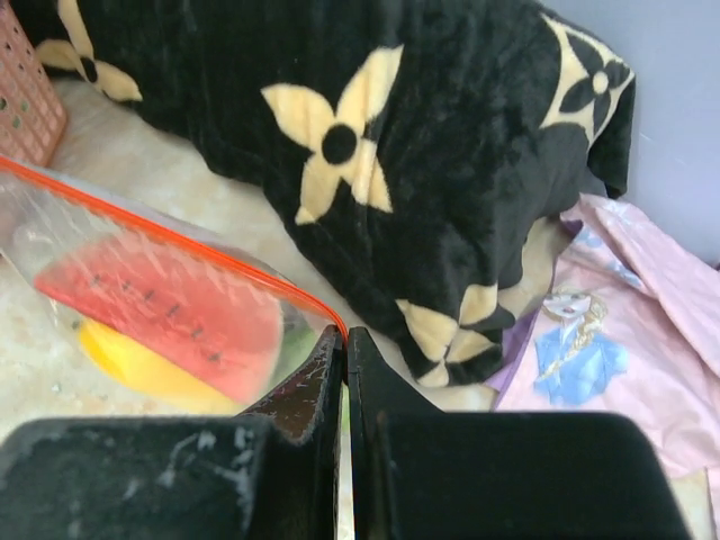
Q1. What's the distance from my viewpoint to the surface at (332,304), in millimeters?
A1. 449

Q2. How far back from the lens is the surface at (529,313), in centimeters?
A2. 45.8

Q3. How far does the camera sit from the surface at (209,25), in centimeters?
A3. 38.4

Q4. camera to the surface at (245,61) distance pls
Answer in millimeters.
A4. 376

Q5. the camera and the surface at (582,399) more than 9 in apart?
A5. yes

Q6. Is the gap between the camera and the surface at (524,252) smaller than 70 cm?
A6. yes

